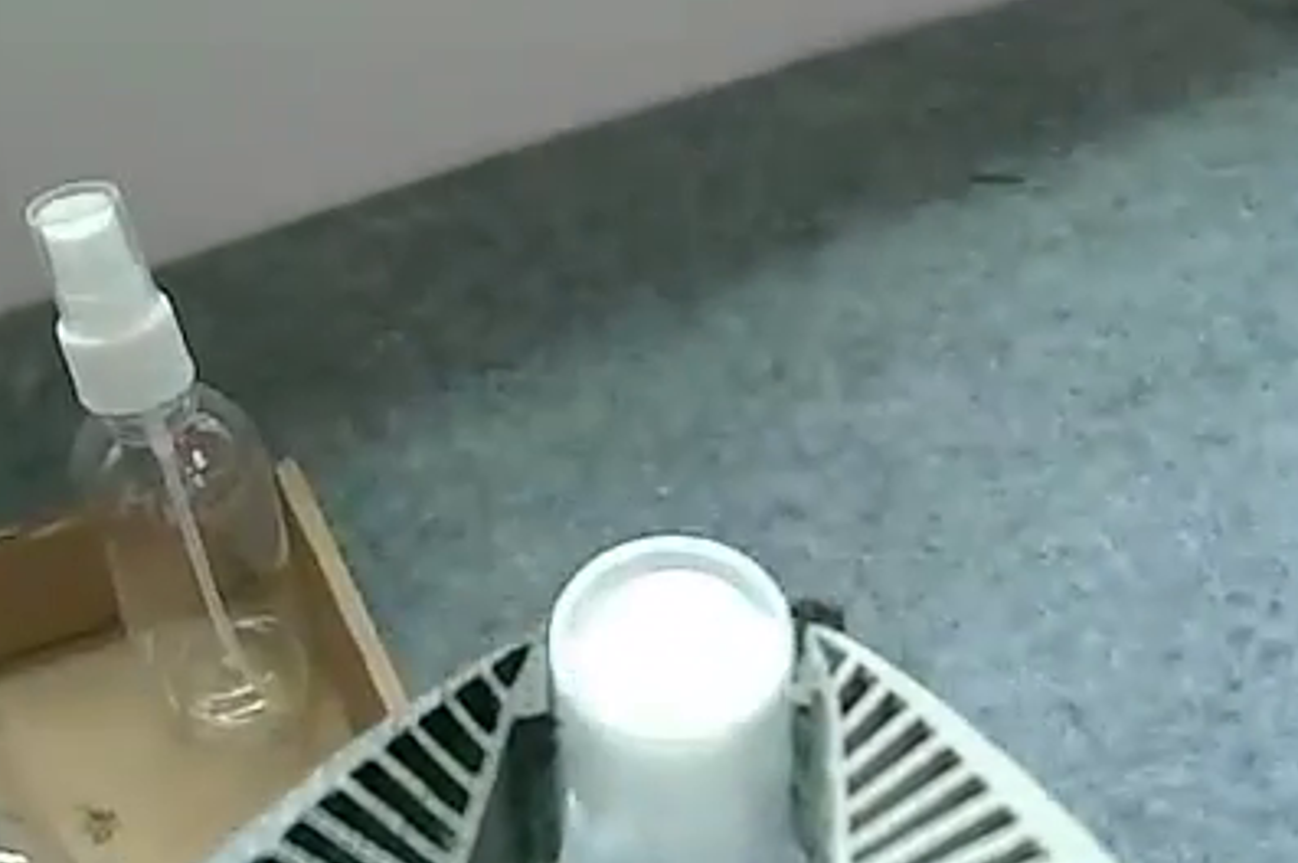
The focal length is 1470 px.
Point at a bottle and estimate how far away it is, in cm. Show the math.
Pixel: (174, 469)
Endpoints: (83, 496), (255, 436)
Size in pixels = √((255 - 83)² + (496 - 436)²) = 182 px
True size ≈ 3.8 cm
Distance = focal length · true size / size in pixels = 1470 · 3.8 / 182 = 30.7 cm
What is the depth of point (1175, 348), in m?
0.477
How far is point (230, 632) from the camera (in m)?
0.342
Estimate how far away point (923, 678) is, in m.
0.385
